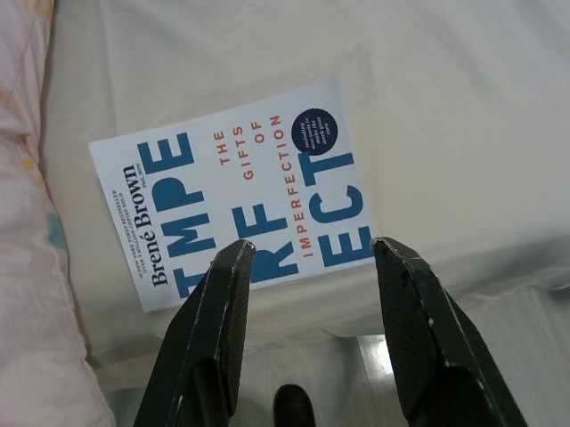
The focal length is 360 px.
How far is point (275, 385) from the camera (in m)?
0.71
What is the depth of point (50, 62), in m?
0.41
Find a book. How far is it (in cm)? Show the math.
Location: (262, 173)
Edges: (118, 233), (356, 168)
Size in pixels = √((356 − 118)² + (233 − 168)²) = 247 px
Physical size ≈ 20.2 cm
Depth = focal length × physical size ÷ size in pixels = 360 × 20.2 ÷ 247 = 29.4 cm
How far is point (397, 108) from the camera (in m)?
0.33
